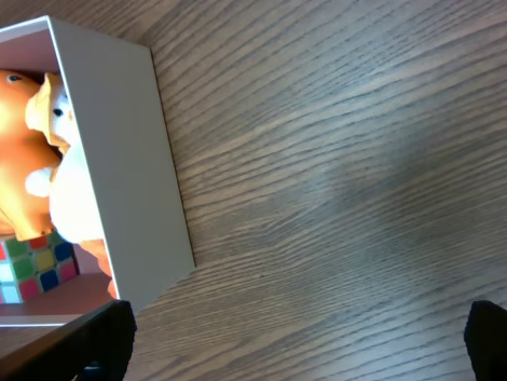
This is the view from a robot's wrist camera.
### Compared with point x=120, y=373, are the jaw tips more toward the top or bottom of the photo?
top

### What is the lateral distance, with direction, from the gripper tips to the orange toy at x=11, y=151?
left 222 millimetres

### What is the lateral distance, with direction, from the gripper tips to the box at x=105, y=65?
left 126 millimetres

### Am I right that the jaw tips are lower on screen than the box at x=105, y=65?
yes

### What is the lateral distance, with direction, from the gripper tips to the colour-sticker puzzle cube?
left 232 millimetres

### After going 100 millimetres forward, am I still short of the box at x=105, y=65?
yes

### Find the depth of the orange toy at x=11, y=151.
around 269 millimetres

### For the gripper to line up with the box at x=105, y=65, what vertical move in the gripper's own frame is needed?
up 53 millimetres

